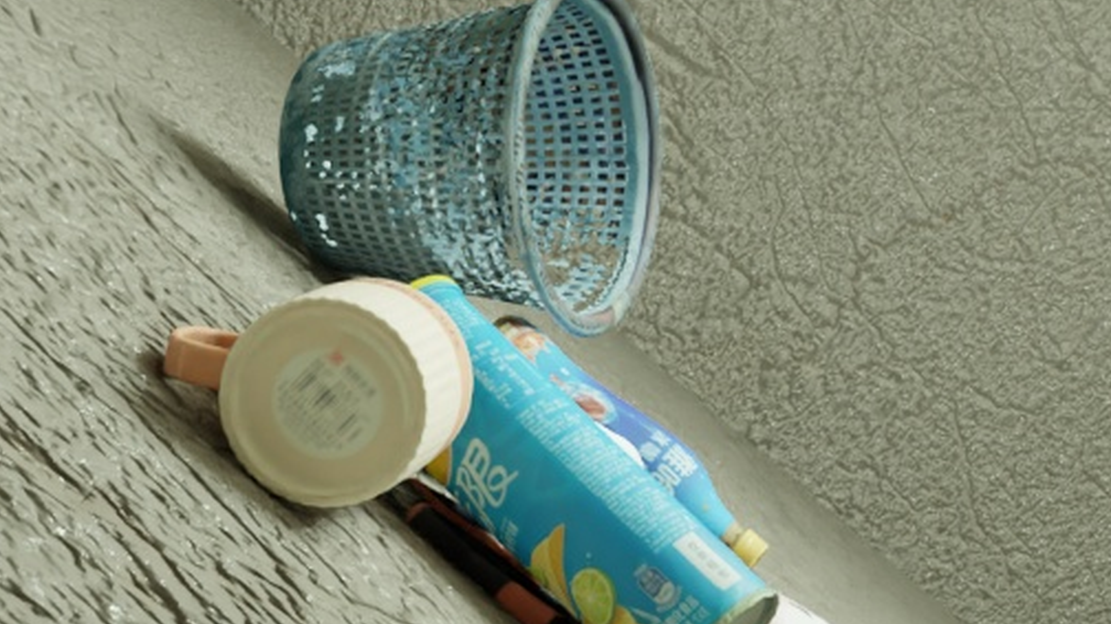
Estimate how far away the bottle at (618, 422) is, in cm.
125.2
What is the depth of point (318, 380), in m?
0.74
